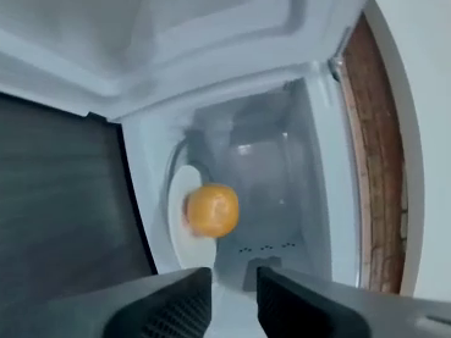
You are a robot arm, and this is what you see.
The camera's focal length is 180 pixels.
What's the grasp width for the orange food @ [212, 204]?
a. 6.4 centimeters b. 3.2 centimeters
a. 6.4 centimeters
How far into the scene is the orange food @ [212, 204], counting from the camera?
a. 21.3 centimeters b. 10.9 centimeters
a. 21.3 centimeters
